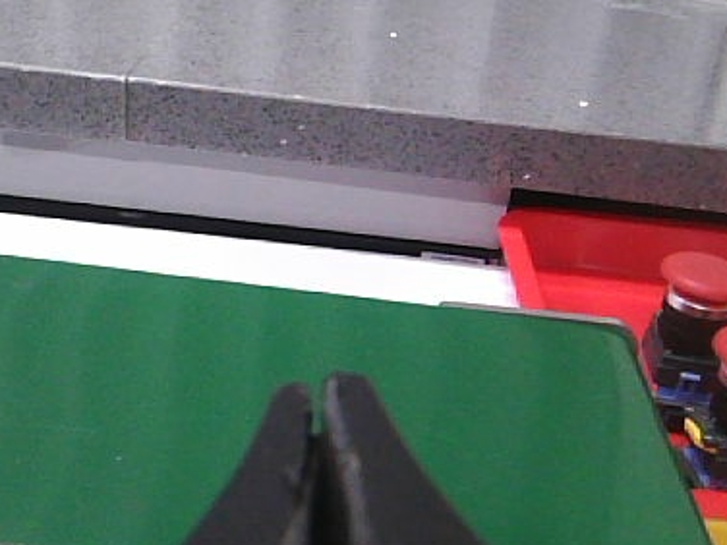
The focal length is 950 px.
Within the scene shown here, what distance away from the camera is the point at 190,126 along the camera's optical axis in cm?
52.4

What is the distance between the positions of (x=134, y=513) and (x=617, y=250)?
0.366 meters

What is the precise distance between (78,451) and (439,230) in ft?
1.052

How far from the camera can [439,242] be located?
1.889ft

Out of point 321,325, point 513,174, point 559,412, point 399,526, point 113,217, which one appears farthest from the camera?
point 113,217

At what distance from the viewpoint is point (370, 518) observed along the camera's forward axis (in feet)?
0.275

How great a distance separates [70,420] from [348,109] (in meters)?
0.268

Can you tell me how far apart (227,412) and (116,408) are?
1.39 inches

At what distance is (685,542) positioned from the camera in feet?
0.946

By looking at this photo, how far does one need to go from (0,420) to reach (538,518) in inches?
6.52

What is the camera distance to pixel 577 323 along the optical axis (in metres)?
0.386

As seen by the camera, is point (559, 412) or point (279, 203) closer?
point (559, 412)

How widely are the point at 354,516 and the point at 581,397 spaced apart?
0.891 ft

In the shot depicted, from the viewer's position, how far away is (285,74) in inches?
21.61

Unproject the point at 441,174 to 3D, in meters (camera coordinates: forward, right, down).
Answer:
(0.535, 0.044, -0.055)

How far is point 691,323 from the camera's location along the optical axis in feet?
1.381

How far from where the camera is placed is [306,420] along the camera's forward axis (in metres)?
0.102

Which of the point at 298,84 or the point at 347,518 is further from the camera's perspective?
the point at 298,84

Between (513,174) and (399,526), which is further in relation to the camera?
(513,174)

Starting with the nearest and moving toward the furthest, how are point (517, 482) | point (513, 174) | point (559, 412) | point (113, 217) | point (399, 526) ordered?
point (399, 526) → point (517, 482) → point (559, 412) → point (513, 174) → point (113, 217)

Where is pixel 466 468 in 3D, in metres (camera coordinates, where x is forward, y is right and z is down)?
(0.303, 0.032, 0.060)

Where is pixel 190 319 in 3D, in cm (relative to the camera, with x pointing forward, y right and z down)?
(35.7, -6.5, 1.8)

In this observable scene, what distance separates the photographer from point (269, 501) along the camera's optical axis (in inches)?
3.38
